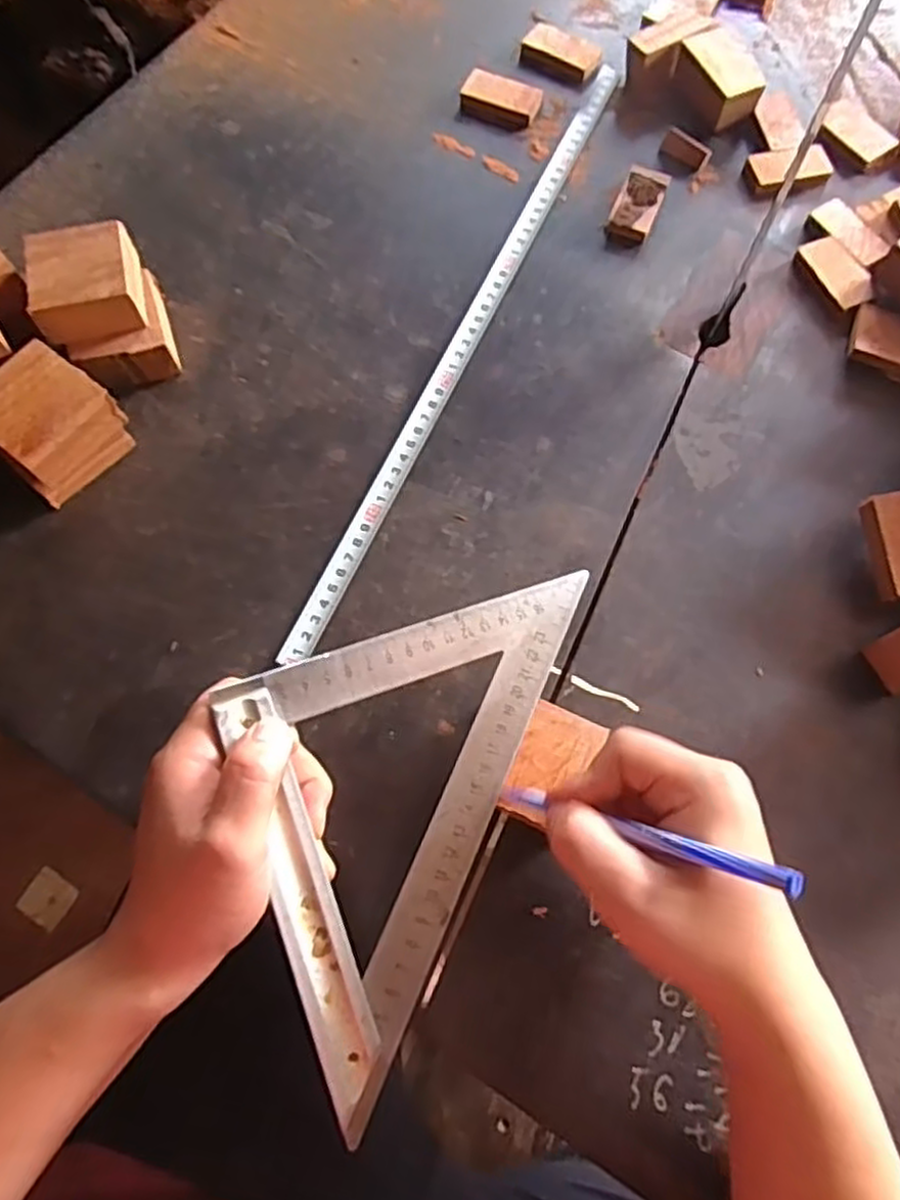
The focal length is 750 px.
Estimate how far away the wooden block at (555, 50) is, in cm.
55.7
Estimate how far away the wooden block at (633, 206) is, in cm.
50.7
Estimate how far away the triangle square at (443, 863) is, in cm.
33.2
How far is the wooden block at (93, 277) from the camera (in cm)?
42.4
